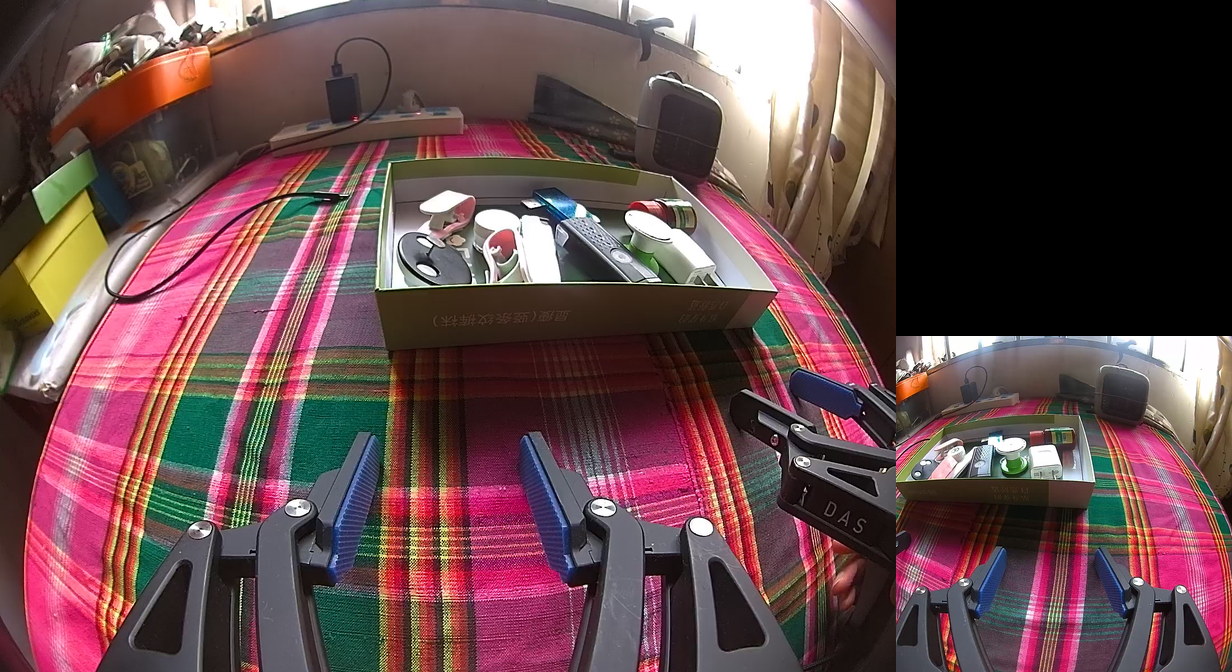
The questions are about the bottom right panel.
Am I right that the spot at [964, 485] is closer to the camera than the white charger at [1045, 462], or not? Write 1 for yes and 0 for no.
1
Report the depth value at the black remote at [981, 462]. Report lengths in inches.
6.0 inches.
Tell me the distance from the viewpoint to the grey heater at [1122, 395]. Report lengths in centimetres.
26.0 centimetres.
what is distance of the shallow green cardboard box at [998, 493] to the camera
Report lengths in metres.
0.134 metres.
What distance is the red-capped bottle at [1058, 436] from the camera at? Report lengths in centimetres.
18.2 centimetres.
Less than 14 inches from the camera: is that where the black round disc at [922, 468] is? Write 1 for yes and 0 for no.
1
